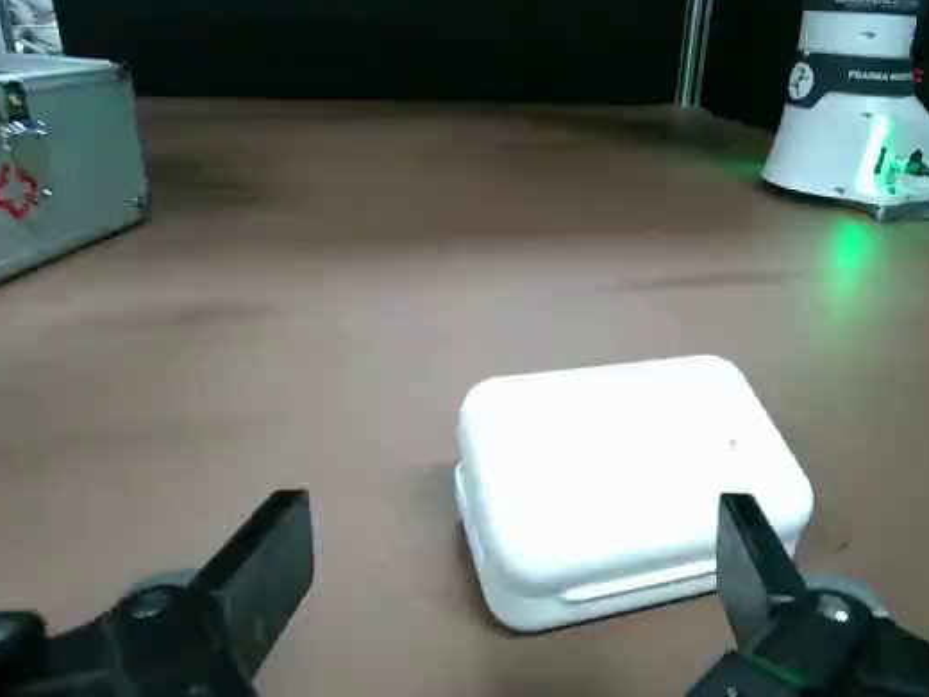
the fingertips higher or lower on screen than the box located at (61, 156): lower
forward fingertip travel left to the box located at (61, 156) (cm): 29.5
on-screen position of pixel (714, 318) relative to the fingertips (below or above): above
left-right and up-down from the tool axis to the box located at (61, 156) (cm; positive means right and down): -31.5, -9.2
